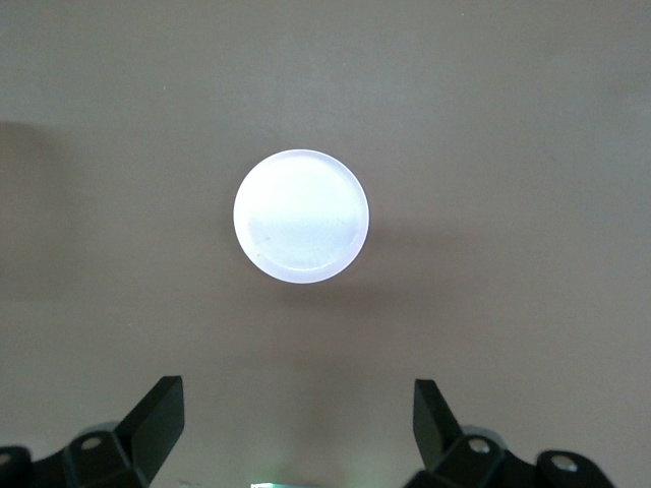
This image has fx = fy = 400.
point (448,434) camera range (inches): 4.5
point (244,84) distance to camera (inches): 20.3
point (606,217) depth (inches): 21.3
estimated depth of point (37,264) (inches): 22.8
